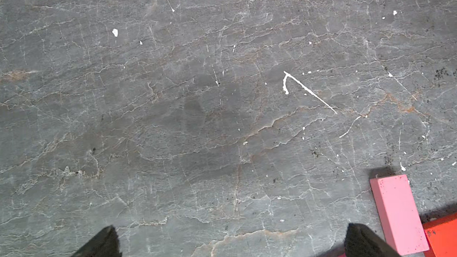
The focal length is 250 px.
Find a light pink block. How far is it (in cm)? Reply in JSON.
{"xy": [404, 235], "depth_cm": 20.8}
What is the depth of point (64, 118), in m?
0.254
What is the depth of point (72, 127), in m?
0.252
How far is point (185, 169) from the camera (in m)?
0.239
